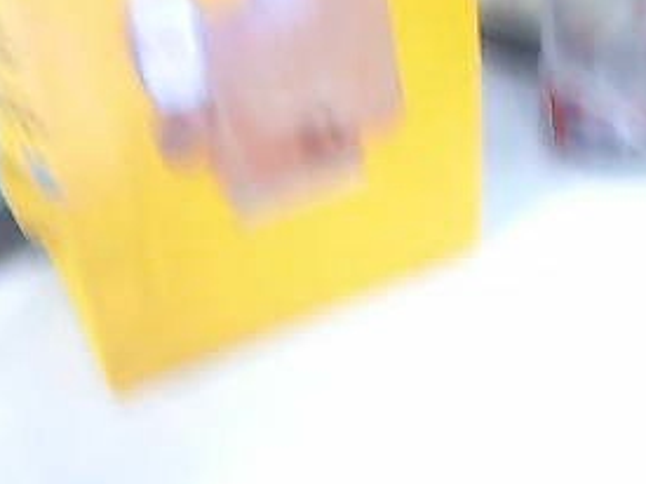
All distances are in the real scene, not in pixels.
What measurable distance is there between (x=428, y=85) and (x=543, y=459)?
13.3 cm

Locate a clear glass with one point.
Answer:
(621, 48)

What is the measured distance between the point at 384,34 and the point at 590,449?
156mm

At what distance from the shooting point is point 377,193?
15.33 inches

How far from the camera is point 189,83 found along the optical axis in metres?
0.328

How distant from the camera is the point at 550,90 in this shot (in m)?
0.475

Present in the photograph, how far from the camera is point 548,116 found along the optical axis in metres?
0.486

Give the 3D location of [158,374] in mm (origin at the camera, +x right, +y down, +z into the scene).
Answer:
(-55, 45, 390)

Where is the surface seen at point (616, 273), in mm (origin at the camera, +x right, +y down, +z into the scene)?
(118, 14, 425)

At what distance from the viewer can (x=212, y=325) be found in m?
0.388

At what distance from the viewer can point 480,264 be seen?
1.428ft

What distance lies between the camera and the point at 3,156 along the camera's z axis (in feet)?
1.264

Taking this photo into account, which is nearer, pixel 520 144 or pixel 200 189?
pixel 200 189

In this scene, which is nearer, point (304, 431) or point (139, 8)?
point (139, 8)

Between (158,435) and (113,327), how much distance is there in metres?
0.040

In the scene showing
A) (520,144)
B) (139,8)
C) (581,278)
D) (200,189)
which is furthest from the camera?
(520,144)

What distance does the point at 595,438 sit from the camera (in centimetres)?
36.2

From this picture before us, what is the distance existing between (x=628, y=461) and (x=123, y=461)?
165 mm
